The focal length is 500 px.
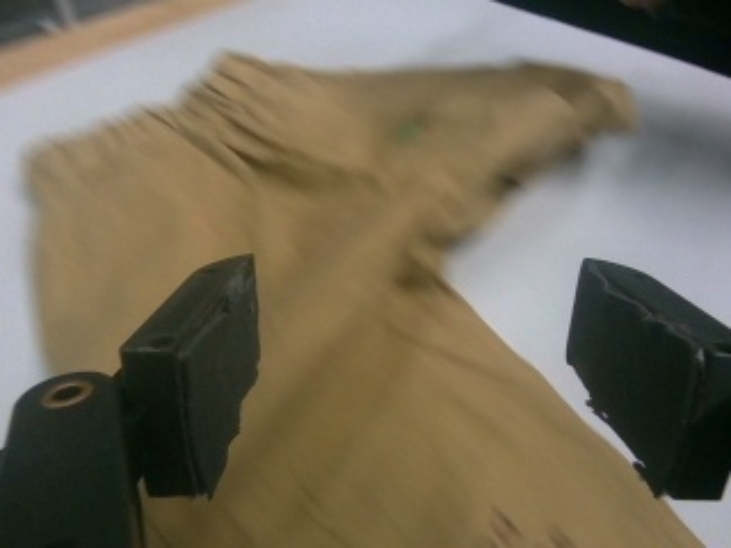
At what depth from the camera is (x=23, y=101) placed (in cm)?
34.3

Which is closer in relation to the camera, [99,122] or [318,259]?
[318,259]

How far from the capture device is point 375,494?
0.19m

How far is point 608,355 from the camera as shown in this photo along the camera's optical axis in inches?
3.39

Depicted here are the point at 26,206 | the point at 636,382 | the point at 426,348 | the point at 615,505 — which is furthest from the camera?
the point at 26,206

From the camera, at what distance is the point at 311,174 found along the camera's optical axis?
30.1cm

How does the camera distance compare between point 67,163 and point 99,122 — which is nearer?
point 67,163

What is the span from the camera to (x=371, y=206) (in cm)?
28.4

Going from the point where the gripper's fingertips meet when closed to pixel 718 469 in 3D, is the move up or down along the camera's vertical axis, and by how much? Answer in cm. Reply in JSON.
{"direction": "down", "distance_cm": 2.1}

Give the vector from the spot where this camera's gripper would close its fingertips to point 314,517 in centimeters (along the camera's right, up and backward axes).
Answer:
(-3.0, -8.2, -6.8)

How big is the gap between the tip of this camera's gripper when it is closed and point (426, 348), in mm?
128

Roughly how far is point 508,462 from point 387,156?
0.20 meters

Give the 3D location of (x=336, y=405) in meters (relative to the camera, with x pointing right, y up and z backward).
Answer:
(-0.012, -0.056, -0.212)

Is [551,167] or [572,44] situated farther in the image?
[572,44]

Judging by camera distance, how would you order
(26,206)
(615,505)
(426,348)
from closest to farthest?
(615,505) < (426,348) < (26,206)

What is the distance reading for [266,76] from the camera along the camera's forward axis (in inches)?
14.31

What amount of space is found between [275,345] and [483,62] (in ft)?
1.17

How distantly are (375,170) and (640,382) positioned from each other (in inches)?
9.82

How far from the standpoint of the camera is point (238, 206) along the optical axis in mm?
278

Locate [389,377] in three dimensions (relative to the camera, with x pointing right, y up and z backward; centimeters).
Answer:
(1.1, -4.7, -22.4)

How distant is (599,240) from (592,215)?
0.02 meters

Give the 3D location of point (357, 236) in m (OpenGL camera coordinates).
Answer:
(-0.004, 0.021, -0.275)

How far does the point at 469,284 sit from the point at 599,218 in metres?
0.12

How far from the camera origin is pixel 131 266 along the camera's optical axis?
0.24m

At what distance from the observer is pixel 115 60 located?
39.4cm

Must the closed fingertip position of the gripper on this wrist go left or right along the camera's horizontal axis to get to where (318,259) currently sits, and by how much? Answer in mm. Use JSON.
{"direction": "left", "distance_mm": 35}

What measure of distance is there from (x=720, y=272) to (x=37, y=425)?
348 mm
